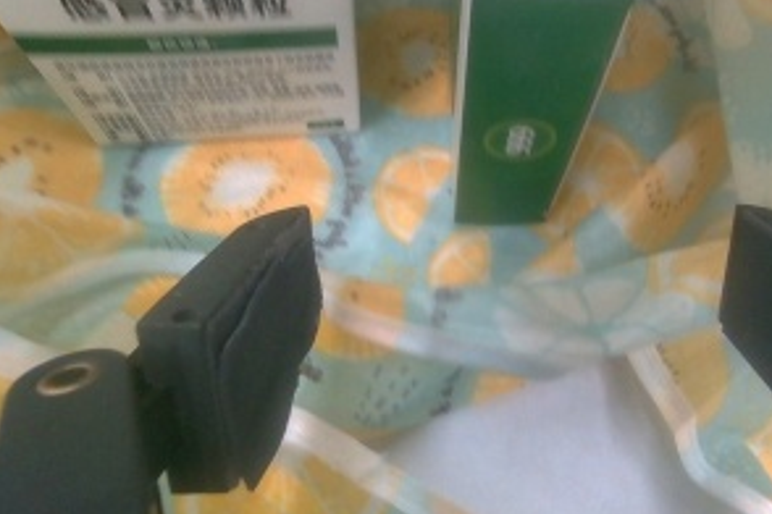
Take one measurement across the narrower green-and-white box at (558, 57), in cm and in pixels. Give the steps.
Real size ≈ 2.7 cm
Edges: (468, 55), (612, 59)
Size in pixels = √((612 - 468)² + (59 - 55)²) = 144 px
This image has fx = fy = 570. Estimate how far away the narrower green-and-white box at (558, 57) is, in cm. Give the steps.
Depth = focal length × real size / size in pixels = 570 × 2.7 / 144 = 10.7 cm
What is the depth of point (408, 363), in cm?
14.6
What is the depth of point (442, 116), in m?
0.18
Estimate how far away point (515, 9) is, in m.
0.09
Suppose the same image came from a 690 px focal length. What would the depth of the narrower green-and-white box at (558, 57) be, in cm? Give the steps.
Depth = focal length × real size / size in pixels = 690 × 2.7 / 144 = 12.9 cm
